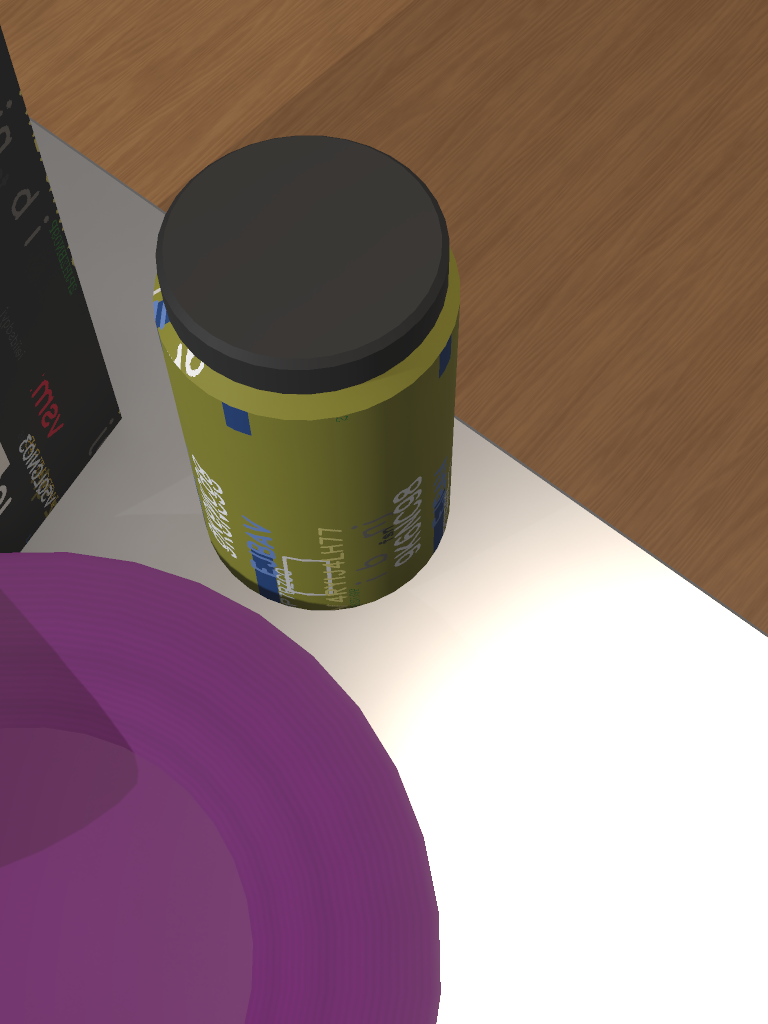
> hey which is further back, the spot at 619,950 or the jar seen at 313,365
spot at 619,950
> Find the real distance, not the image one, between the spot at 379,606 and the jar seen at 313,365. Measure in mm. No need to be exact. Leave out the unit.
141
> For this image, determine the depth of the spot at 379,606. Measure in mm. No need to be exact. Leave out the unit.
498
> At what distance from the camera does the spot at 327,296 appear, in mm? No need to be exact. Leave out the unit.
383
